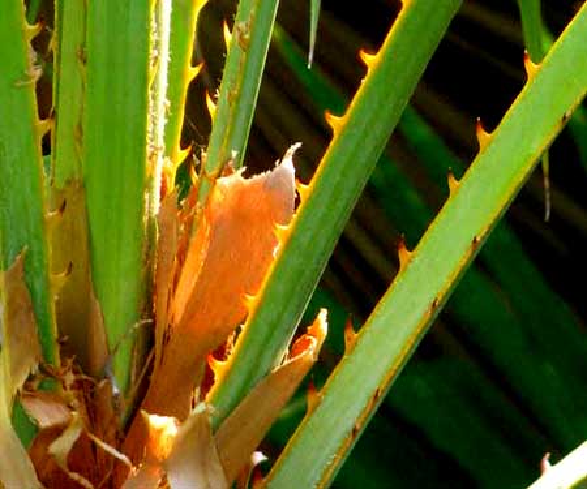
The estimate for the length of the curved thorn at (348,335) is 15mm.
The estimate for the length of the dead leaf fragment at (266,402) is 78mm.
The estimate for the length of the dried leaf sheath at (211,283) is 144mm.
Measured across, the dried leaf sheath at (211,283) comes to 39mm.
